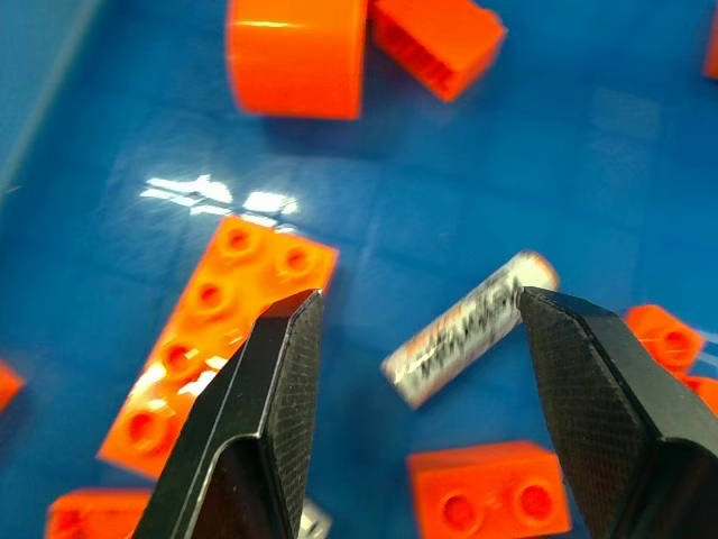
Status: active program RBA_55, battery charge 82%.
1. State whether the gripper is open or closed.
Open
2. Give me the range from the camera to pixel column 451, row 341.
I'd estimate 11.2 cm.
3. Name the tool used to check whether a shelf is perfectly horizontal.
A spirit level
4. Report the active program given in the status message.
RBA_55
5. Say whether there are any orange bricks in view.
Yes, there are several orange bricks in view.
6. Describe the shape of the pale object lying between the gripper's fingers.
A thin cylinder
